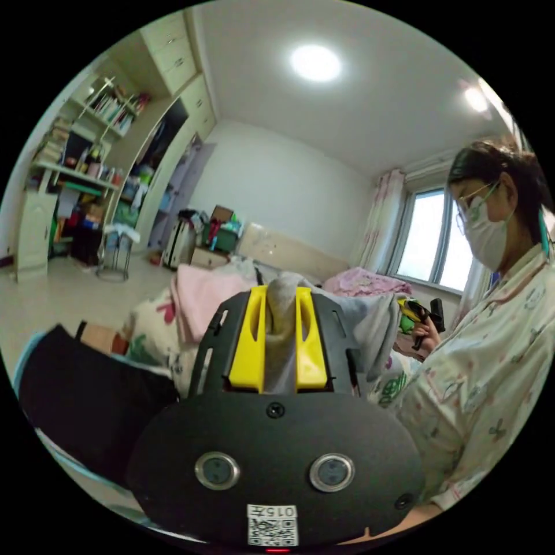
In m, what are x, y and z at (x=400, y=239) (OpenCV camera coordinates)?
(2.221, -0.804, 2.419)

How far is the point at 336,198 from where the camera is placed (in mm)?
2951

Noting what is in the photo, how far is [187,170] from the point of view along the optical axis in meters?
2.350

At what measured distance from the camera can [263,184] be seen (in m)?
2.734

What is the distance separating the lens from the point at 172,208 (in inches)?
99.09

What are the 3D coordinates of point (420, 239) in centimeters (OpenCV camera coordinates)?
(231.6, -71.5, 202.1)

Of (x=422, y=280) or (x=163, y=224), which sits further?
(x=163, y=224)

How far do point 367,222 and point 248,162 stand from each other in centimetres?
262.1

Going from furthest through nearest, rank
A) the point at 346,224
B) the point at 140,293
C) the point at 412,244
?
the point at 346,224 → the point at 412,244 → the point at 140,293

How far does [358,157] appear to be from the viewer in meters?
2.462

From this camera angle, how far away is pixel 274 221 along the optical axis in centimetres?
290.5

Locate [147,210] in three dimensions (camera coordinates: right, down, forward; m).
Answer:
(-2.010, -1.104, 1.848)

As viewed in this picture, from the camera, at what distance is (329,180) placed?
9.396 feet

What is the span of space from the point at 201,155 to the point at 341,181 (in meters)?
2.879

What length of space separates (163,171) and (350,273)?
125.90 inches

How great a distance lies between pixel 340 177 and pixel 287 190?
1.219 m

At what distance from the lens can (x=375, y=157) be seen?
7.360ft

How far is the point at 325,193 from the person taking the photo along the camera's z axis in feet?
9.548

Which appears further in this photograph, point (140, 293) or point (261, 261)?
point (261, 261)

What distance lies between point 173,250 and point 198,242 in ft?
1.442

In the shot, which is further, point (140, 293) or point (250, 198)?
point (250, 198)

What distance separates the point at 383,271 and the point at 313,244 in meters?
1.411

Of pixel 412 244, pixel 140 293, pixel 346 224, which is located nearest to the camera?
pixel 140 293
